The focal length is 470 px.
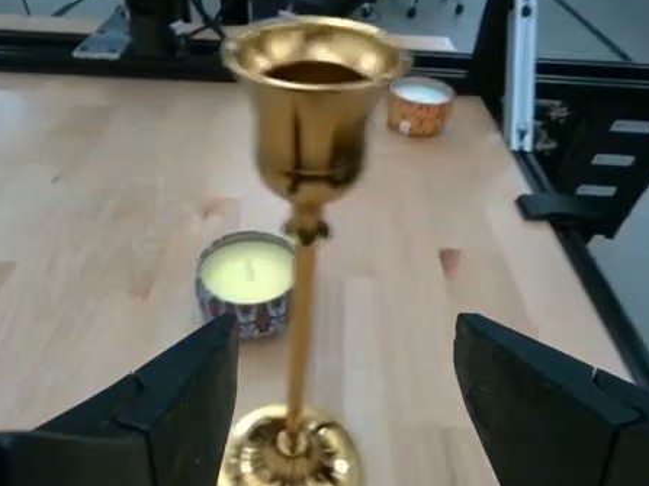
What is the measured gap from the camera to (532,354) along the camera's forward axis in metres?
0.08

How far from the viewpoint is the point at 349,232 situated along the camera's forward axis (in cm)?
34.4

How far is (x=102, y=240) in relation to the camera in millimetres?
319

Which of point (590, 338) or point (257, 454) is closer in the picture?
point (257, 454)

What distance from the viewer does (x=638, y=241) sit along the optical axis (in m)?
1.68

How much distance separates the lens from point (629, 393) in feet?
0.22

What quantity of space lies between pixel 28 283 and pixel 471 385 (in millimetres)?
287

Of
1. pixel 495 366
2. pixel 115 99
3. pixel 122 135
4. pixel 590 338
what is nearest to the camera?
pixel 495 366

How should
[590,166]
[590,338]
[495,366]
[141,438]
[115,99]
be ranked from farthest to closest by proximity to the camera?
[590,166] → [115,99] → [590,338] → [495,366] → [141,438]

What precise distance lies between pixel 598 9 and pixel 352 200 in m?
4.09

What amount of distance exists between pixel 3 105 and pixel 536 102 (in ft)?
1.84

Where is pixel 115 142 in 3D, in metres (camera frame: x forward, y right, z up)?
(0.409, -0.187, 0.089)

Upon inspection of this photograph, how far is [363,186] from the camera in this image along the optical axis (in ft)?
1.27

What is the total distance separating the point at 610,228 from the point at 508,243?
1.234 feet

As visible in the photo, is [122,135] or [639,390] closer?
[639,390]

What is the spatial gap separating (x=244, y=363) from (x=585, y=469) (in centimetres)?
20.9

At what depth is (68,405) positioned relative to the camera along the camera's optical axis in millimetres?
230

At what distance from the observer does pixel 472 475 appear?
8.74 inches

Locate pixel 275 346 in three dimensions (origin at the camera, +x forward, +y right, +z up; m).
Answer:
(0.266, -0.028, -0.059)

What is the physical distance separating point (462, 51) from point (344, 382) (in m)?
0.47

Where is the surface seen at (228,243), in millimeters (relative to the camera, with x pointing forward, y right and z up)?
(278, -58, 0)

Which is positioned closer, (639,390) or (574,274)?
(639,390)

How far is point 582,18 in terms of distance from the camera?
337.9cm
